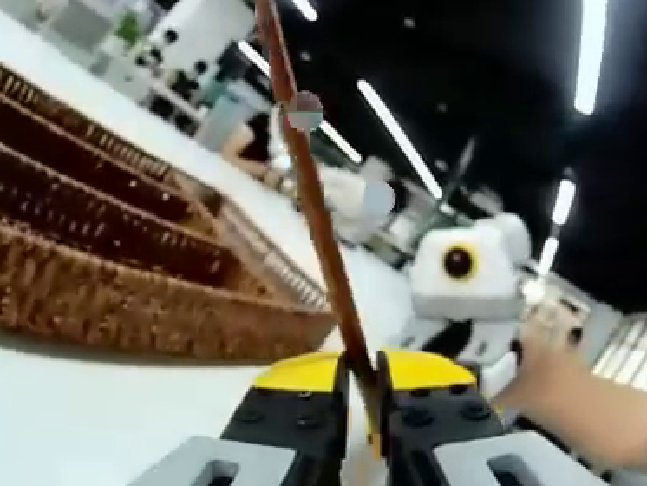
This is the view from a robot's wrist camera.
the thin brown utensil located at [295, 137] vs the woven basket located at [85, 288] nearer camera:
thin brown utensil
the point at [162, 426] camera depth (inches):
5.8
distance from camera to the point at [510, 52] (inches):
93.8
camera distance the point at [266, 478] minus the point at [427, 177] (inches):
-181.0
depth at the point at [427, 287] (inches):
9.6
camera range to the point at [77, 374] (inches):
5.3
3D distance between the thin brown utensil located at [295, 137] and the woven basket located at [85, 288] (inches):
4.5
